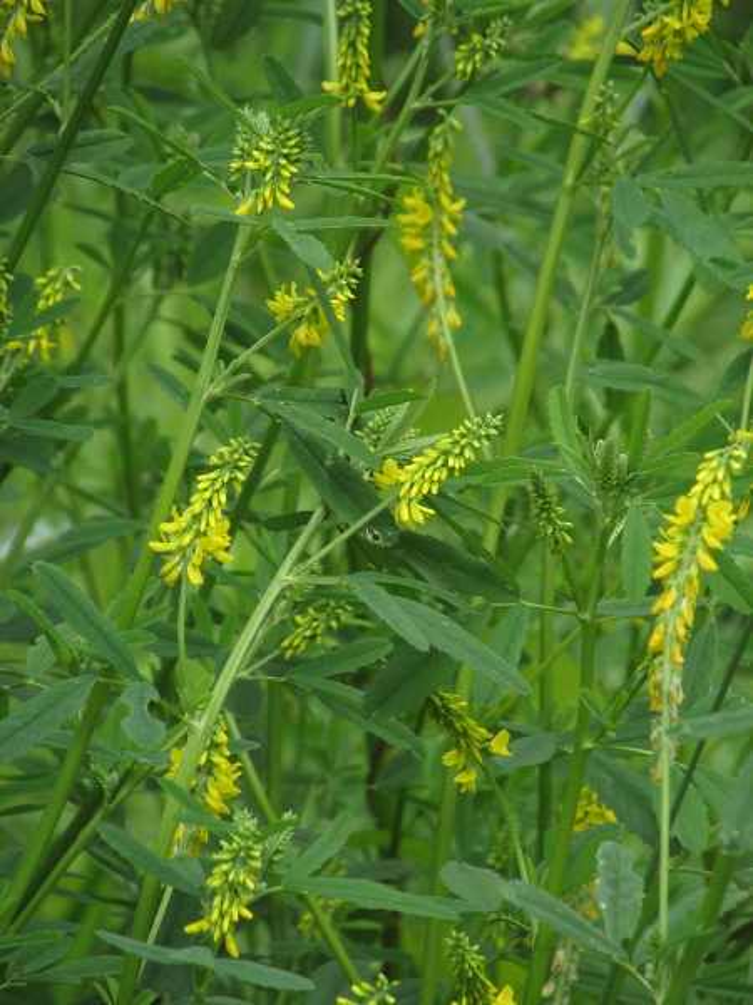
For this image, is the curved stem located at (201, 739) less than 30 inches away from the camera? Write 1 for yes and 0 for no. 1
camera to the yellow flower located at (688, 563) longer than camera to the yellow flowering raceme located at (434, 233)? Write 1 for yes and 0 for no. 0
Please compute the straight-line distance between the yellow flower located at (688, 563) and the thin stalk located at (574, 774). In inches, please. Approx. 2 inches.
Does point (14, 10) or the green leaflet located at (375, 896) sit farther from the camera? Point (14, 10).
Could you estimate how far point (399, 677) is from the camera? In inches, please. Approx. 14 inches.
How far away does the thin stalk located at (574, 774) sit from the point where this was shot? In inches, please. Approx. 14 inches.
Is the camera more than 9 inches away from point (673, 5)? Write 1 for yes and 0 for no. 1
